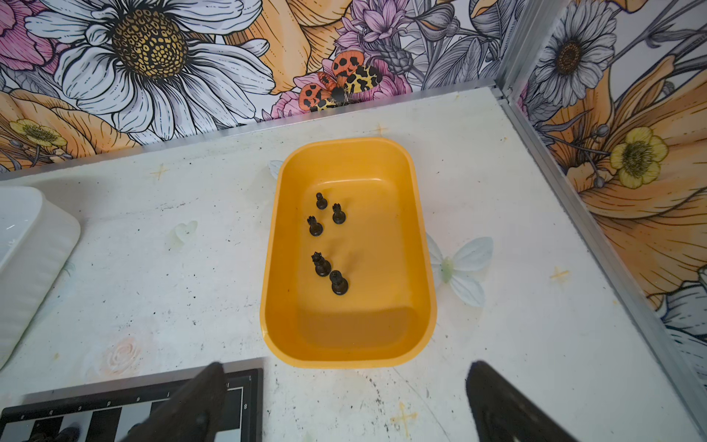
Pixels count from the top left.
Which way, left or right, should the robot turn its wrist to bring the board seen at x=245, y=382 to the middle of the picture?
Left
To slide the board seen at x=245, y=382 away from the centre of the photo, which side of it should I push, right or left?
Right
